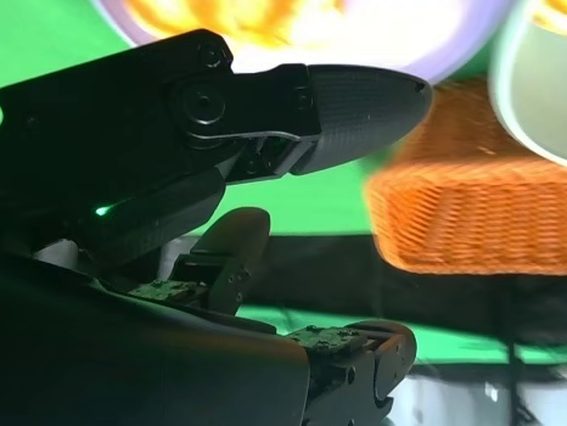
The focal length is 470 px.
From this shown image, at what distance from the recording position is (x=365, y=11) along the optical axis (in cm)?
24.8

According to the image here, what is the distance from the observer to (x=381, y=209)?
33.1 centimetres

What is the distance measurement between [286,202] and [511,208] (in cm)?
21.4

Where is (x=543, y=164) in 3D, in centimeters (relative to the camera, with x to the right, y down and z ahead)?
(13.1, -2.4, 22.9)

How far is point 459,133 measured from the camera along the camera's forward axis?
266 mm

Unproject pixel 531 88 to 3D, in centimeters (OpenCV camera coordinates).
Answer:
(10.9, -5.5, 20.2)

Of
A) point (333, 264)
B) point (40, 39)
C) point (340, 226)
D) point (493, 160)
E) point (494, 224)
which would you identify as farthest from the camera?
point (333, 264)

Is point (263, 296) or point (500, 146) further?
point (263, 296)

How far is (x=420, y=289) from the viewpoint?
83.2 centimetres

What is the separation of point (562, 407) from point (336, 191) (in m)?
1.664

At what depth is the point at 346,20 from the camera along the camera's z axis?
25.4cm

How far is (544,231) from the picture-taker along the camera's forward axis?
0.379 m

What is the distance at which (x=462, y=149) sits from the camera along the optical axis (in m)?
0.254

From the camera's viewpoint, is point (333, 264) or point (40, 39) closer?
point (40, 39)

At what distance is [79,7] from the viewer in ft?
0.887

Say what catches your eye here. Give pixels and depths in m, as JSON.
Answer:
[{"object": "plate", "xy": [433, 32], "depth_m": 0.257}]

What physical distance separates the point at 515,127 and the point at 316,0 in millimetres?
116

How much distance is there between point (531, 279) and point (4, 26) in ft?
2.685
